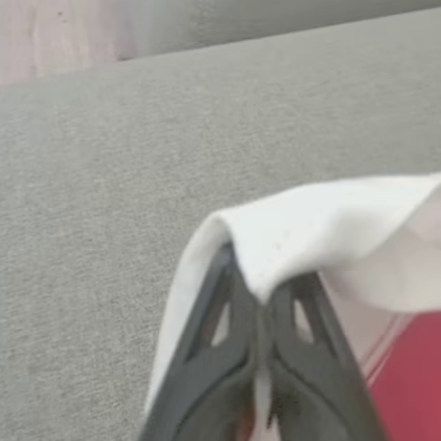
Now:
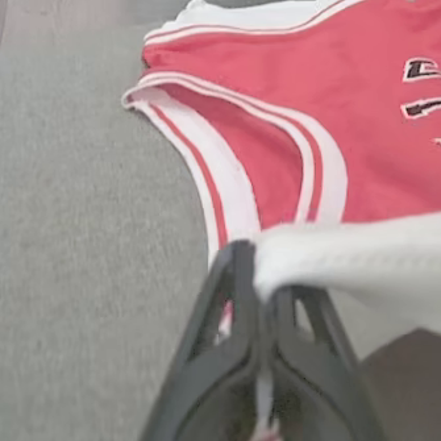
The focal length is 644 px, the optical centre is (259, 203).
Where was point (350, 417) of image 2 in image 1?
on the gripper
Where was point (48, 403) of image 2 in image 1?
out of view
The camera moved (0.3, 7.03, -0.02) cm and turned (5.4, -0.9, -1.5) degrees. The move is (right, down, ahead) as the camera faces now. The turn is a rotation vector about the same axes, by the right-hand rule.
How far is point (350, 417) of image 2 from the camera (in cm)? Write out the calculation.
Match in image 1: it moves with the camera, so can't triangulate
Estimated depth: about 7.2 cm
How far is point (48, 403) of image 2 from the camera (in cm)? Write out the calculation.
Match in image 1: out of view, so can't triangulate
Estimated depth: about 19.7 cm
